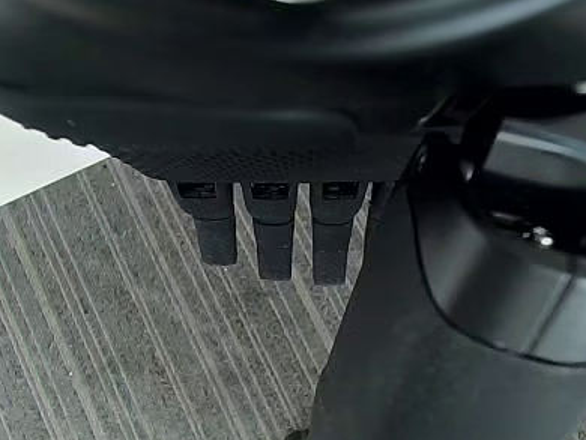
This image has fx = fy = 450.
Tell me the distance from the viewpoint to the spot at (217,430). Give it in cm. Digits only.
52.6
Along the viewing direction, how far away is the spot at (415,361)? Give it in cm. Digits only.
5.9
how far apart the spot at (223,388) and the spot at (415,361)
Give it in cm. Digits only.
52.5
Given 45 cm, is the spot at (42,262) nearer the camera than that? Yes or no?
No.
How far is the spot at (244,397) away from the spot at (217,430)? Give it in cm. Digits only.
4.9
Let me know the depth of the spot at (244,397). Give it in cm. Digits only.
53.6
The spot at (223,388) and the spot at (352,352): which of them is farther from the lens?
spot at (223,388)
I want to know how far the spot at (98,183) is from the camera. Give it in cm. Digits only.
61.3
